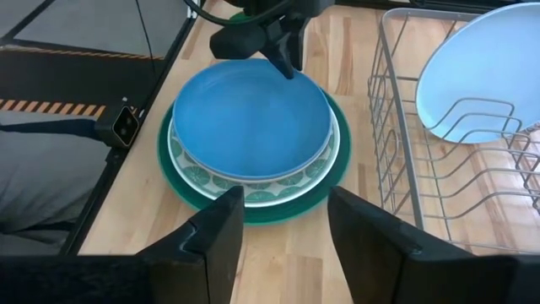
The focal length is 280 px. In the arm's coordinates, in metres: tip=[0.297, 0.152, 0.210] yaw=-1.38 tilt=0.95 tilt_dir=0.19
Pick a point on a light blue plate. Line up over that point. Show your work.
Light blue plate: at (483, 67)
Where the gripper would land: (280, 283)
Offset right in the picture: about 0.254 m
Offset up in the picture: about 0.228 m
Picture right, in the arm's axes = (cos(yaw), sin(yaw)) = (cos(-1.38), sin(-1.38)) = (0.190, -0.982)
Picture up, in the arm's axes = (-sin(yaw), cos(yaw)) = (0.982, 0.190)
Move = offset right * picture right + offset up * picture up = 0.254 * (0.190, -0.982) + 0.228 * (0.982, 0.190) = (0.272, -0.206) m
Goal = tip + move = (0.297, 0.152) + (0.272, -0.206) = (0.569, -0.054) m
Length of the move = sqrt(0.272^2 + (-0.206)^2) = 0.341 m
Already lined up (within 0.02 m)? 0.341 >= 0.02, so no
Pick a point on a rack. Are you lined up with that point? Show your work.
Rack: at (460, 188)
Where the gripper would land: (280, 283)
Offset right in the picture: about 0.240 m
Offset up in the picture: about 0.113 m
Picture right, in the arm's axes = (cos(yaw), sin(yaw)) = (cos(-1.38), sin(-1.38)) = (0.190, -0.982)
Picture up, in the arm's axes = (-sin(yaw), cos(yaw)) = (0.982, 0.190)
Move = offset right * picture right + offset up * picture up = 0.240 * (0.190, -0.982) + 0.113 * (0.982, 0.190) = (0.157, -0.214) m
Goal = tip + move = (0.297, 0.152) + (0.157, -0.214) = (0.454, -0.062) m
Length of the move = sqrt(0.157^2 + (-0.214)^2) = 0.265 m
Lined up (within 0.02 m)? 0.265 >= 0.02, so no
